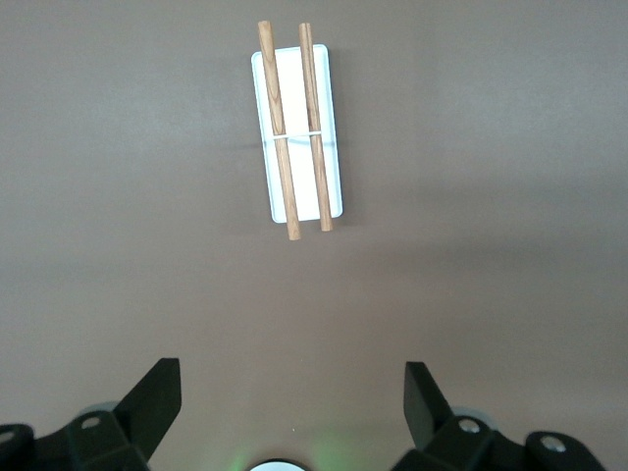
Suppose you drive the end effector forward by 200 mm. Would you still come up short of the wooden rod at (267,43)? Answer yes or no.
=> Yes.
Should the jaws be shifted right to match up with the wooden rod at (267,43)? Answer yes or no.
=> No.
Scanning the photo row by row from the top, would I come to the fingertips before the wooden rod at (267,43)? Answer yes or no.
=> No.
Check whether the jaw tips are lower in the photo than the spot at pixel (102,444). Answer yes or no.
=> No.
